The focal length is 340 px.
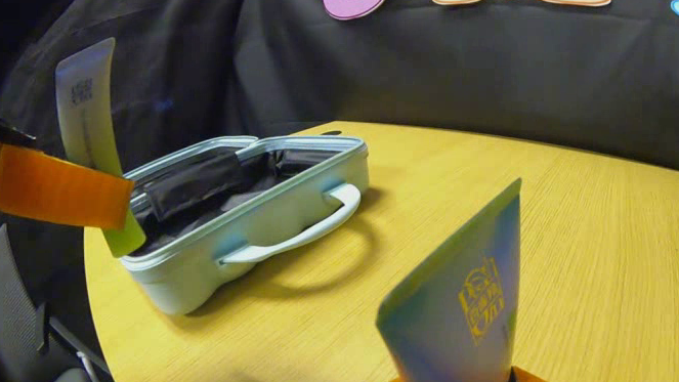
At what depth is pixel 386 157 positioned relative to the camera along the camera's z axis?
1.966 ft

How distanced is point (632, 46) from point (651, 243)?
0.460 metres

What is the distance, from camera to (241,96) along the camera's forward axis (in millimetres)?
1116

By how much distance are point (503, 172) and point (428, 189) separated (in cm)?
13.3

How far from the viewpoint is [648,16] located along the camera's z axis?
319mm

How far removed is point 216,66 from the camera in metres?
1.004

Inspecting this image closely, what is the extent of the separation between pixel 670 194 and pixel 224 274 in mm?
618

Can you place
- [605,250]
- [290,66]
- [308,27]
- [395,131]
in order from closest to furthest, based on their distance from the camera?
[605,250]
[395,131]
[308,27]
[290,66]

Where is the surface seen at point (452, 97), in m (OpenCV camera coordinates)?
(0.240, -0.248, 0.692)

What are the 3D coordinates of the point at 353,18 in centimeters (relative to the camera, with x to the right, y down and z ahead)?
(-1.1, -51.3, 76.2)

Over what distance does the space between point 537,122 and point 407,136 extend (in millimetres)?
287

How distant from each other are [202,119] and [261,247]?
0.889m

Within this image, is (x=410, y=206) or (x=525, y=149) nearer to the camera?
(x=410, y=206)

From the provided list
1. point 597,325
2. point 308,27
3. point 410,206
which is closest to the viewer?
point 597,325

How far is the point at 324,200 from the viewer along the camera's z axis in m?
0.393

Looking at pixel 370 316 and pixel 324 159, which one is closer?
pixel 370 316

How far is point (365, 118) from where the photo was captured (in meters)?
0.883

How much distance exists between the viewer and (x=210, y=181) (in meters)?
0.476

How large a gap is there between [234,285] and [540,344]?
11.79 inches

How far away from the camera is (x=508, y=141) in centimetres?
60.7

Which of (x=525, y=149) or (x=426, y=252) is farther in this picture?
(x=525, y=149)

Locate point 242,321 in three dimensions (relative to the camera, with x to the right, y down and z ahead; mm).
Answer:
(-100, 127, 276)

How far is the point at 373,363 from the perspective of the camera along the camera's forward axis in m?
0.203
